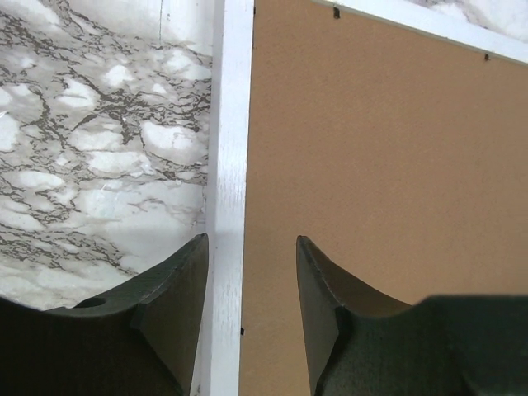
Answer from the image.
Tell me the gap between the fingertips and the white rail at x=229, y=165. Answer in inches. Roughly is fine. Tell me briefly. The white rail at x=229, y=165 sits 2 inches from the gripper's fingertips.
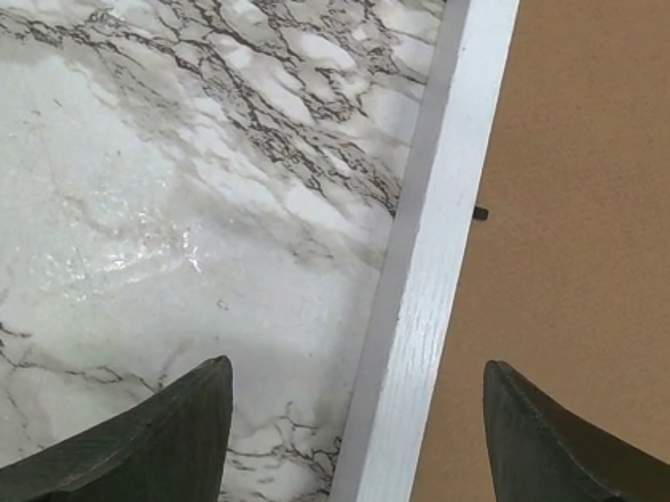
Tell me the gap between the fingertips and the backing board at x=667, y=225. Answer in inches. Roughly is fine. Tell me briefly. The backing board at x=667, y=225 sits 6 inches from the gripper's fingertips.
